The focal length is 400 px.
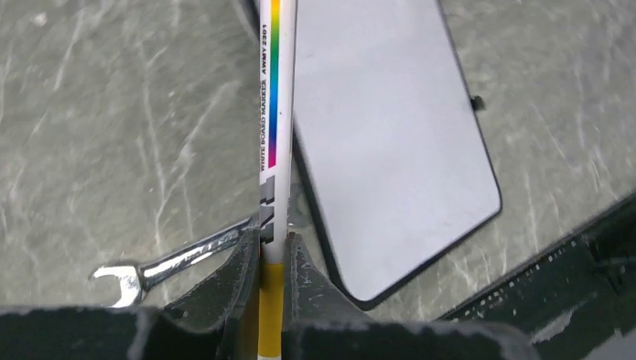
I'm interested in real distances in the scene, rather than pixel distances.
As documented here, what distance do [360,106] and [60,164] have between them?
271 mm

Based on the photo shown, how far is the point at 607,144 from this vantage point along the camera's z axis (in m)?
0.519

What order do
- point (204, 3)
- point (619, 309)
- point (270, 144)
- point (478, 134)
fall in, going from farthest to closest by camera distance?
point (619, 309) > point (478, 134) > point (204, 3) > point (270, 144)

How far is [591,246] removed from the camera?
18.95 inches

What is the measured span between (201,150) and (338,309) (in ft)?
1.064

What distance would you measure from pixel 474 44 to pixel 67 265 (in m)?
0.495

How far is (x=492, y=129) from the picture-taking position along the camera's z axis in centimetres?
47.3

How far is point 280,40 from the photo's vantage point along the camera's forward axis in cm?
11.3

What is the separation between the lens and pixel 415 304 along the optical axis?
0.411 meters

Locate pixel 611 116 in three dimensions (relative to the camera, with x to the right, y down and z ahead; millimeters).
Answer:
(376, -80, 528)

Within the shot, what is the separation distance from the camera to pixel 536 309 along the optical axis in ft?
1.470

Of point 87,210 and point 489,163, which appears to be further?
point 489,163

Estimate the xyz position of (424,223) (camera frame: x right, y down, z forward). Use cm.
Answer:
(7.6, 3.1, 28.9)

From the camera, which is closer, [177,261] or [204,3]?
[177,261]

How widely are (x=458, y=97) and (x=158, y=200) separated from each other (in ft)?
1.024

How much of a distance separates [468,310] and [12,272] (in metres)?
0.440

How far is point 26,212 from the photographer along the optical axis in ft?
1.066

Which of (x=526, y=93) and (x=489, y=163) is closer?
(x=489, y=163)

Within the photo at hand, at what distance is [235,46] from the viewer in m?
0.403

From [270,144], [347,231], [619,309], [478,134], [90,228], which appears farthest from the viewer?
[619,309]

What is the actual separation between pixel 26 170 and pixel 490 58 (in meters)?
0.508

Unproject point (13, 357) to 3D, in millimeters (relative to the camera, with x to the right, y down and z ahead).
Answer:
(-26, 15, 31)

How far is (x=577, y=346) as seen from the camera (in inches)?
17.77
